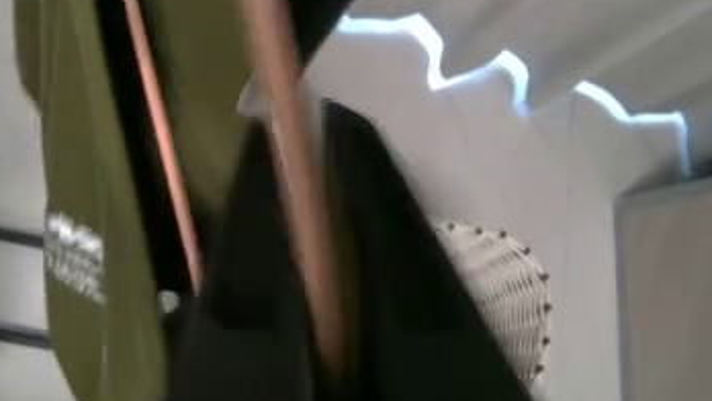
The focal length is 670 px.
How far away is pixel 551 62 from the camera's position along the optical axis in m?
1.277

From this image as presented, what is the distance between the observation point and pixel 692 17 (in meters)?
1.079

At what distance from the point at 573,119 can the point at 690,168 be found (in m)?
0.276

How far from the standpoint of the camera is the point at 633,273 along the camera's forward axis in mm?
1384

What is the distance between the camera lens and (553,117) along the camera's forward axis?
1439 mm

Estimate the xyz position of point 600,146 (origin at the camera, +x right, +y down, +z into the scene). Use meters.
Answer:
(0.500, -0.117, 1.465)

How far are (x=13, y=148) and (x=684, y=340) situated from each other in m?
1.189

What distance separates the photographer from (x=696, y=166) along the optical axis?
149.8cm

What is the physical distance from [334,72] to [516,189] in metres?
0.423

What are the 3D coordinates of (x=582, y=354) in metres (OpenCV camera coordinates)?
(0.405, 0.279, 1.320)

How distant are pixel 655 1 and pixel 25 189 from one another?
1025mm

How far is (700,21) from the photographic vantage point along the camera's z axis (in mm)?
1123

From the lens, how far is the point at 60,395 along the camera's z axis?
967 mm

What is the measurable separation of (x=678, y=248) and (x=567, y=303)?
218mm

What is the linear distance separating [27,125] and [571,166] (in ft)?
3.452

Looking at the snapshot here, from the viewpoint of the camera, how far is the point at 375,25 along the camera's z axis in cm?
130.4

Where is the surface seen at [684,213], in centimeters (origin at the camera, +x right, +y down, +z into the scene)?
(59.2, 1.9, 132.2)

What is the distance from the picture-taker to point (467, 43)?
4.145 ft
